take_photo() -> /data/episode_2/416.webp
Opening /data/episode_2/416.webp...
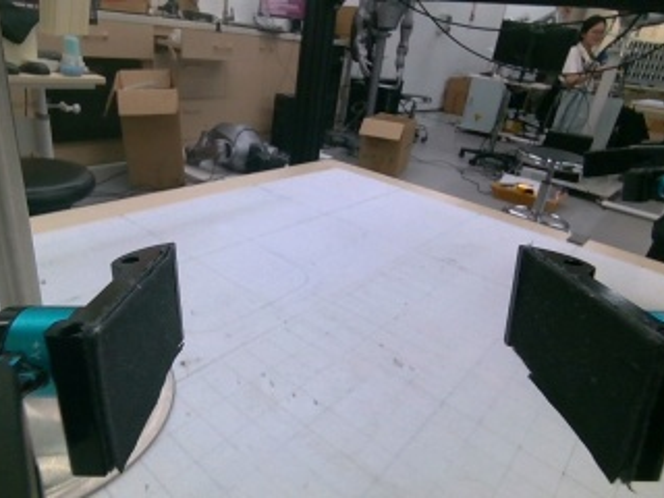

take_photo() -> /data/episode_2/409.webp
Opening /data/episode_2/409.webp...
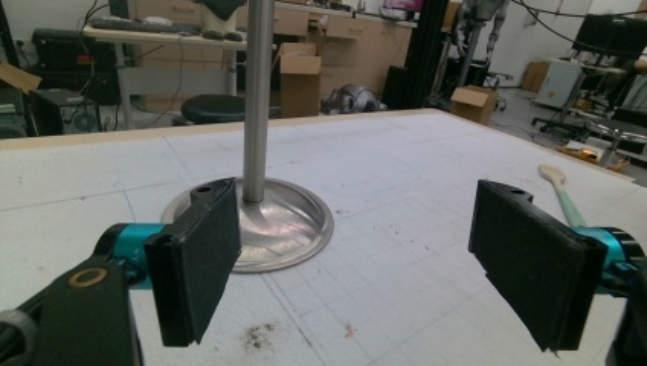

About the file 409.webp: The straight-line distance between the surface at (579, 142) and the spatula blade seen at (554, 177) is 281 cm.
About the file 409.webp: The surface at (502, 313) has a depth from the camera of 23 cm.
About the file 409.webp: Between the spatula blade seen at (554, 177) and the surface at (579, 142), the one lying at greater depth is the surface at (579, 142).
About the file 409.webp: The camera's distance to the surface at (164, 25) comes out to 153 cm.
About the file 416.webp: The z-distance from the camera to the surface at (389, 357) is 32 cm.
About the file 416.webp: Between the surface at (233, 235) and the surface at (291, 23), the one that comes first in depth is the surface at (233, 235).
